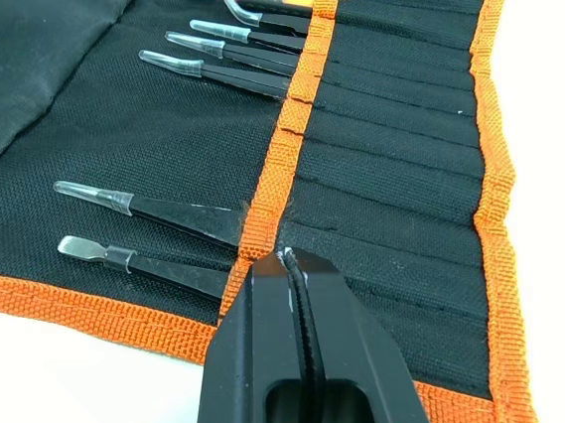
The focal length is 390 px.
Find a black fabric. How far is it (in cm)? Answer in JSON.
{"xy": [387, 191], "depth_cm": 11.8}
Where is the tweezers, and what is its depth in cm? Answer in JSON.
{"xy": [277, 62], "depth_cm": 14.5}
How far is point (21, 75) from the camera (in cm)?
12.9
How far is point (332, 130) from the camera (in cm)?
13.1
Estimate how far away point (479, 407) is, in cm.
8.7
